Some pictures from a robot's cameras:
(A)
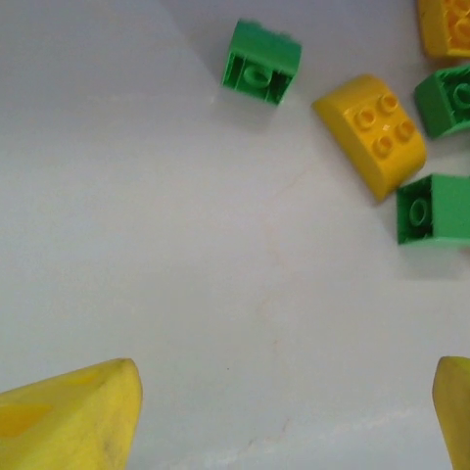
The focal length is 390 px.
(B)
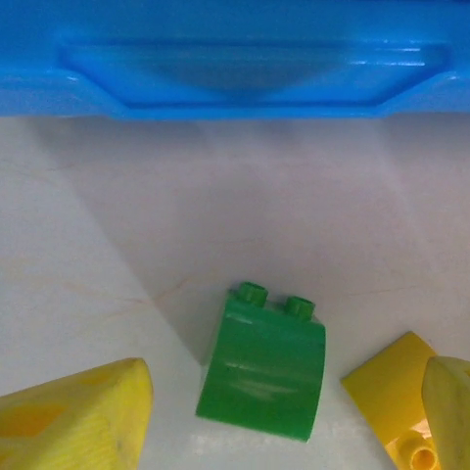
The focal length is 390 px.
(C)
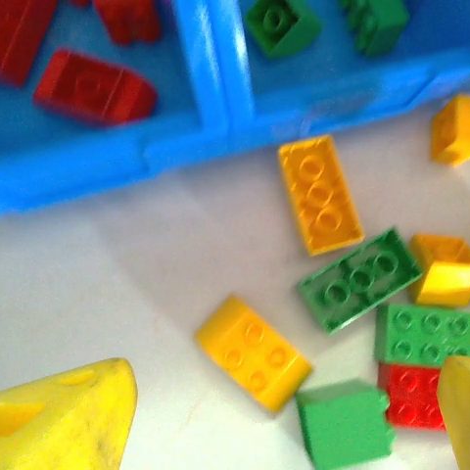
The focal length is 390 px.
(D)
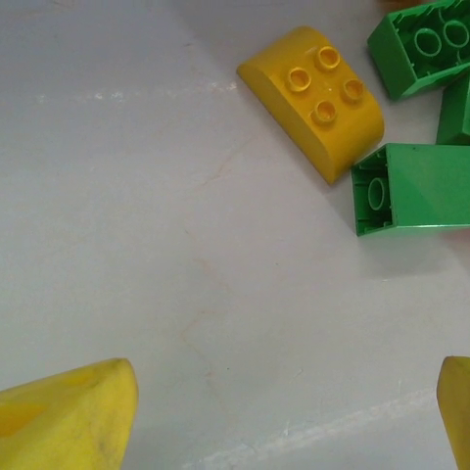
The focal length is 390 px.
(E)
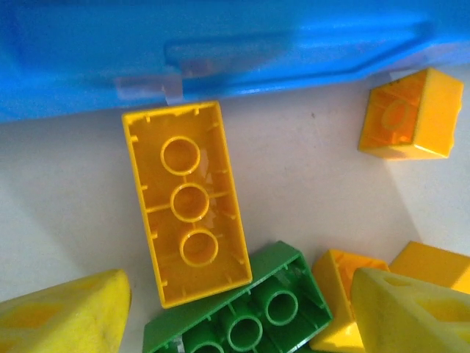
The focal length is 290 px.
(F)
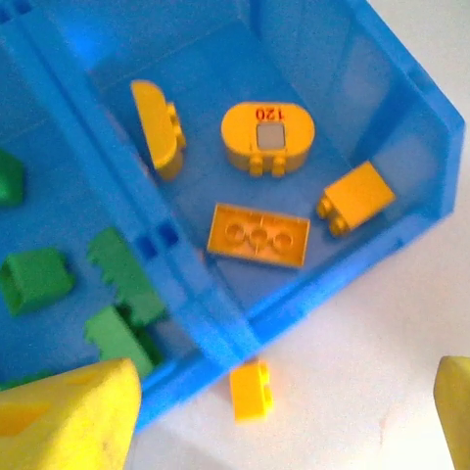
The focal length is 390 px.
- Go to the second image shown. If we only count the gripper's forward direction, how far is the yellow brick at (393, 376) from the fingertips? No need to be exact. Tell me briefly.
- Estimated 1 in.
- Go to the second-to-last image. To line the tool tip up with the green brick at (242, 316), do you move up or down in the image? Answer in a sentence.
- Shift down.
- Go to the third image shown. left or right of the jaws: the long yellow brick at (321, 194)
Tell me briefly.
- From what I can see, right.
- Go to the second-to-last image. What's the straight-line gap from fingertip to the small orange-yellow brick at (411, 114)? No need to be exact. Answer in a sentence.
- I estimate 4 in.
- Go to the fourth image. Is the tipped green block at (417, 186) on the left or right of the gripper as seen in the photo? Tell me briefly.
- Right.
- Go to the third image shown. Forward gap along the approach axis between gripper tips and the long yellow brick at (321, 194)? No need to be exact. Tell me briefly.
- Close to 5 in.
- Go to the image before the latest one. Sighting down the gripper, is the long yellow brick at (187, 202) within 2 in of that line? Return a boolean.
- true
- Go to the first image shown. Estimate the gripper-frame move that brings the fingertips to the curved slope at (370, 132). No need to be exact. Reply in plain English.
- 2 in to the right, 1 in up and 5 in forward, relative to the hand.
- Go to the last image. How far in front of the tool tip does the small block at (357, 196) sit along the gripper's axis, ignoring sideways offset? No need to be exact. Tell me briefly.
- 7 in in the pointing direction.
